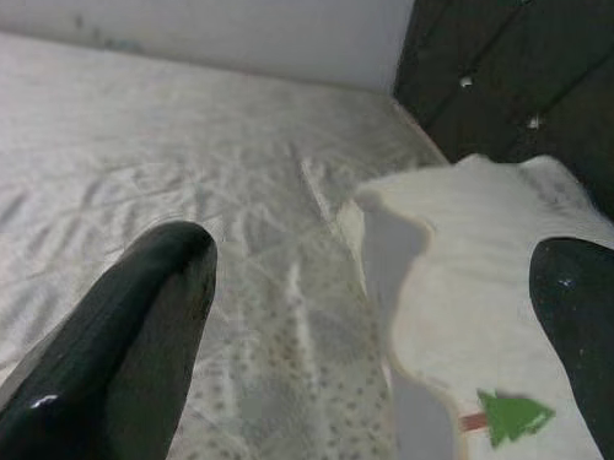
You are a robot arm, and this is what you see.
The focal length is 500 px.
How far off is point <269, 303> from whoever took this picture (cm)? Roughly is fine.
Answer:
It's roughly 56 cm from the lens.
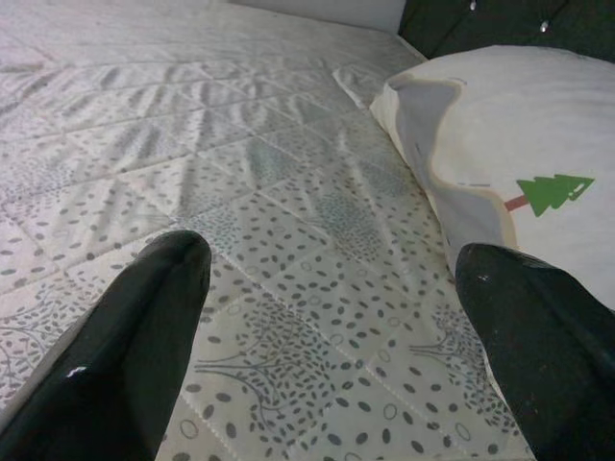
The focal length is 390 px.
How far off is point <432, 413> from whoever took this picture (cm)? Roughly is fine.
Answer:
It's roughly 25 cm from the lens.
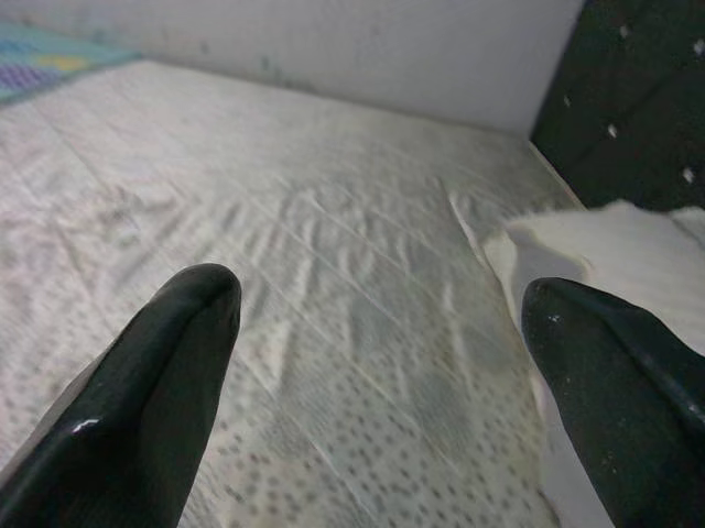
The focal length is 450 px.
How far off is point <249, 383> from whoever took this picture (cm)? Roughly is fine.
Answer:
It's roughly 44 cm from the lens.
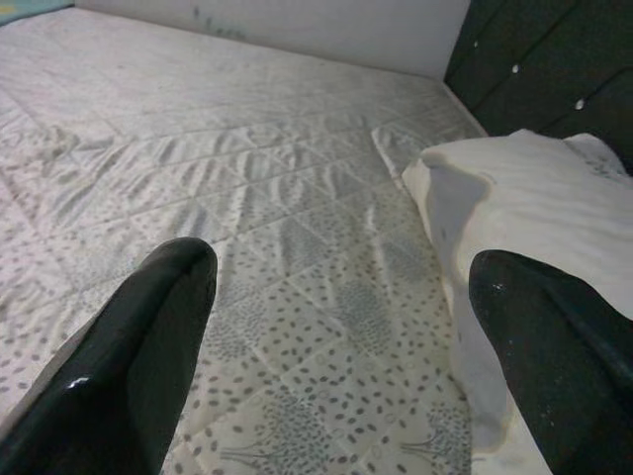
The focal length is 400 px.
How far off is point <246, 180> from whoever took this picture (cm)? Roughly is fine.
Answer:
It's roughly 63 cm from the lens.
